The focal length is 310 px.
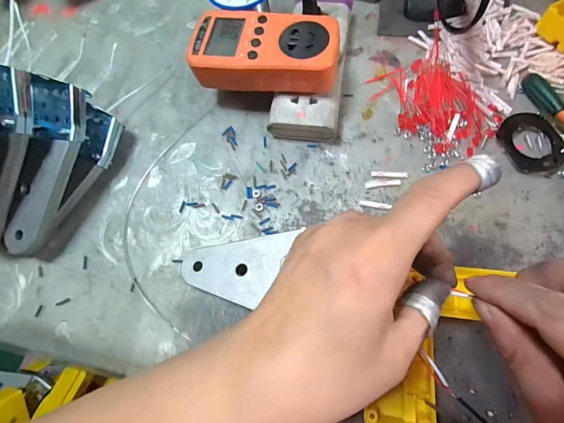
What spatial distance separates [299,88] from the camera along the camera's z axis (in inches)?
10.39

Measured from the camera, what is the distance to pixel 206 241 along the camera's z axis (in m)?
0.271

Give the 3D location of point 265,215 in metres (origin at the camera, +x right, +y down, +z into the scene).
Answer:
(-0.014, 0.002, 0.272)

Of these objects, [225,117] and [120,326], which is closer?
[120,326]

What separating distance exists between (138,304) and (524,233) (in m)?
0.318

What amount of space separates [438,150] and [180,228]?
9.47 inches

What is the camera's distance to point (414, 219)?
0.119 meters

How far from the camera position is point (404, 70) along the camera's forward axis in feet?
0.987

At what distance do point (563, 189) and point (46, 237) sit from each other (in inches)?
17.26

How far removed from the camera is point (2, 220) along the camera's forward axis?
259 mm

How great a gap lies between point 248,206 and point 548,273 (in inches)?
8.24

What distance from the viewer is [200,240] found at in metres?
0.272

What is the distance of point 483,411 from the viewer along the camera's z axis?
0.209 m

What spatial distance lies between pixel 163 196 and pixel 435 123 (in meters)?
0.258

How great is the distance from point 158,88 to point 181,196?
12.9 cm

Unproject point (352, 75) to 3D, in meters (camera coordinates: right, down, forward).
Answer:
(0.075, -0.143, 0.308)

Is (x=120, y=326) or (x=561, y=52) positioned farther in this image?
(x=561, y=52)

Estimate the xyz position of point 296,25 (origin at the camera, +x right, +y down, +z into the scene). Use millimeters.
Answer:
(13, -161, 254)

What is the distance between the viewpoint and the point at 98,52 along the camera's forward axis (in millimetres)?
352

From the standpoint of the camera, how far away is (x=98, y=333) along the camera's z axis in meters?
0.256
